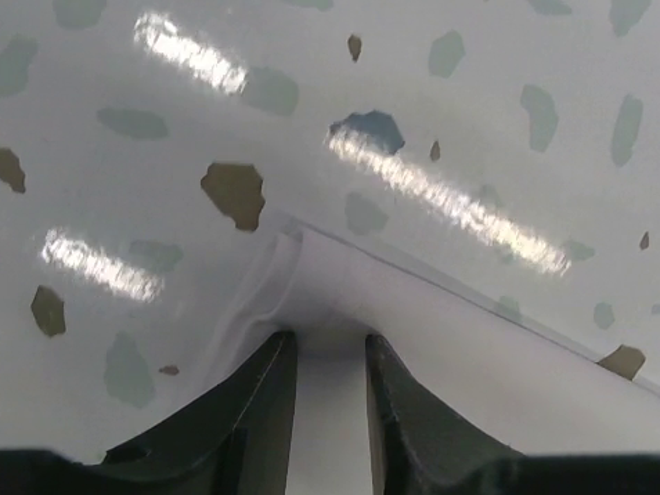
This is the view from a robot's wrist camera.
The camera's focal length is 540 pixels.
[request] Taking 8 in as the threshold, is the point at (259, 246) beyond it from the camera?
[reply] no
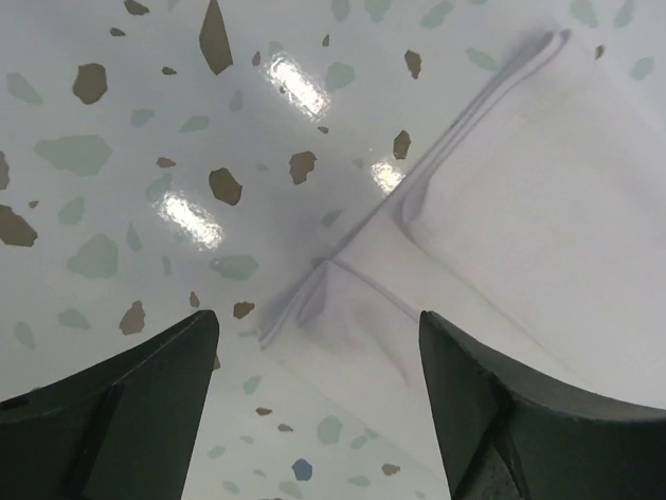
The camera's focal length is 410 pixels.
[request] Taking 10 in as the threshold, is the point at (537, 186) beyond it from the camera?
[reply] no
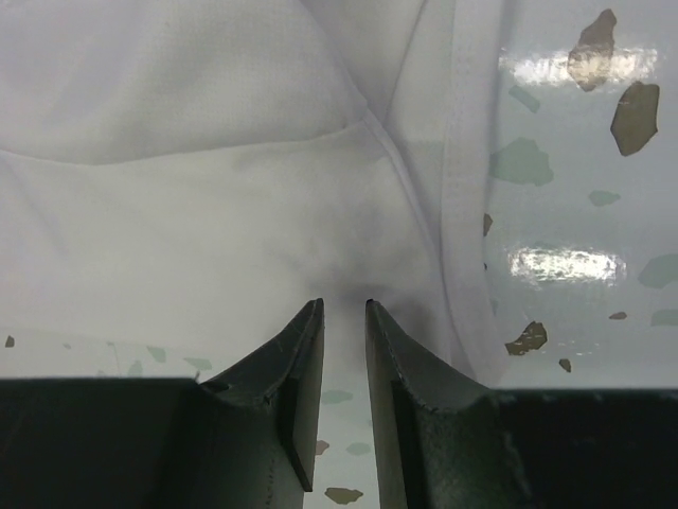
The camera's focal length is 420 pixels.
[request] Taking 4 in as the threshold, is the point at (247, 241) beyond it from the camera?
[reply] yes
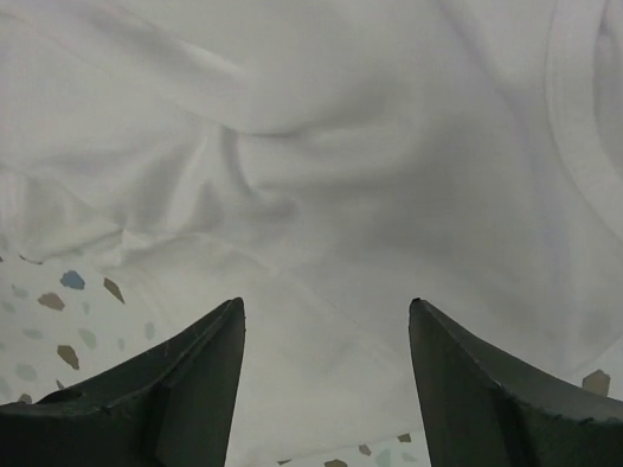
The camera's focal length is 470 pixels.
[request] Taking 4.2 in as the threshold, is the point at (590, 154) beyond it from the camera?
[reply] yes
